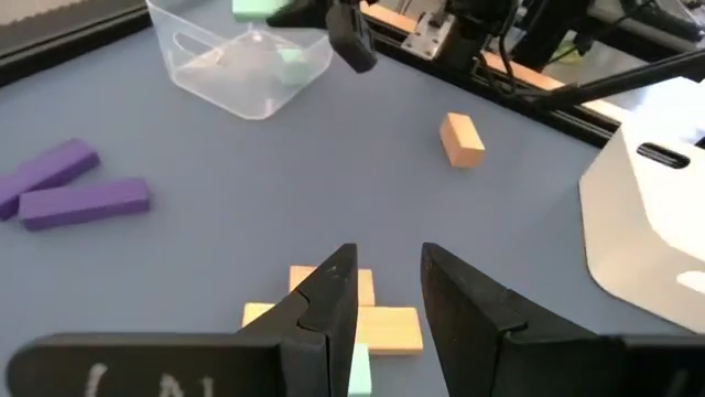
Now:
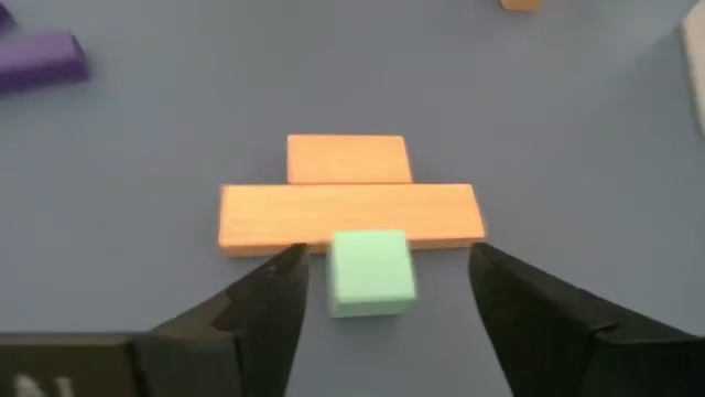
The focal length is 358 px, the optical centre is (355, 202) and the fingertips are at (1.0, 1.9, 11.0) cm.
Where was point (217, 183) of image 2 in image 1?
[240, 299]
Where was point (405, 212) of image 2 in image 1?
[369, 328]
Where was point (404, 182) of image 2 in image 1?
[369, 305]
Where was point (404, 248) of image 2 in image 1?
[367, 356]
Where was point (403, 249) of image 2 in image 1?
[366, 356]
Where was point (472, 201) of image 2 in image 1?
[415, 320]
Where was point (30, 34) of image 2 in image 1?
[117, 181]
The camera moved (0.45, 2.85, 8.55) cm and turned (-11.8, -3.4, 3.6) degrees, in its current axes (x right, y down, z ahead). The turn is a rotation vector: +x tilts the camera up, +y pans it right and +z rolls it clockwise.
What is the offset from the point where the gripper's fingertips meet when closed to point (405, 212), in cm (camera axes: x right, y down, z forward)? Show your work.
In image 1: (369, 328)
Lens distortion: small
Corrected for the turn = (369, 328) rotated by (11.8, 3.4, -3.6) degrees = (395, 248)
Parallax in y = 248 - 212 = 36 px
Pixels from centre = 248 - 202 = 46 px
Depth = (focal length * move down - pixels from centre * move ahead) / parallax = (358 * 2.85 - 46 * 8.55) / 36 = (1020.3 - 393.3) / 36 = 627 / 36 = 17.4 cm
Right of the camera = (x - centre x) * depth / focal length = (405 - 355) * 17.4 / 358 = 2.4 cm
Down from the camera = (y - centre y) * depth / focal length = (212 - 202) * 17.4 / 358 = 0.5 cm
From the fingertips = (right, down, depth) - fingertips = (2.4, 0.5, 17.4) - (1.0, 1.9, 11.0) = (1.4, -1.4, 6.4) cm
Would closing now pinch that exact spot? no
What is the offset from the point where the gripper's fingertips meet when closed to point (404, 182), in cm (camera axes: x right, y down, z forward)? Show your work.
In image 1: (369, 305)
Lens distortion: small
Corrected for the turn = (369, 305) rotated by (11.8, 3.4, -3.6) degrees = (393, 227)
Parallax in y = 227 - 182 = 45 px
Pixels from centre = 227 - 202 = 25 px
Depth = (focal length * move down - pixels from centre * move ahead) / parallax = (358 * 2.85 - 25 * 8.55) / 45 = (1020.3 - 213.75) / 45 = 806.55 / 45 = 17.9 cm
Right of the camera = (x - centre x) * depth / focal length = (404 - 355) * 17.9 / 358 = 2.4 cm
Down from the camera = (y - centre y) * depth / focal length = (182 - 202) * 17.9 / 358 = -1.0 cm
From the fingertips = (right, down, depth) - fingertips = (2.4, -1.0, 17.9) - (1.0, 1.9, 11.0) = (1.4, -2.9, 6.9) cm
Would closing now pinch that exact spot? no
